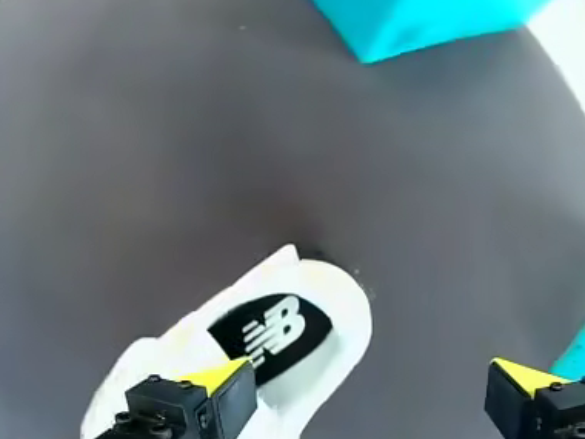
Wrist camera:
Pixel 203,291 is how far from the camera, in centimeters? 25.5 cm.
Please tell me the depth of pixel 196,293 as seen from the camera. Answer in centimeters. 25.4 cm.
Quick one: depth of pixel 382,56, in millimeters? 295 mm.
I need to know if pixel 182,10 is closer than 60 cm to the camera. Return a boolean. True
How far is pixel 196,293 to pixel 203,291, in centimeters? 0.7 cm.
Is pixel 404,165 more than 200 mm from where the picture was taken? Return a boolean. True
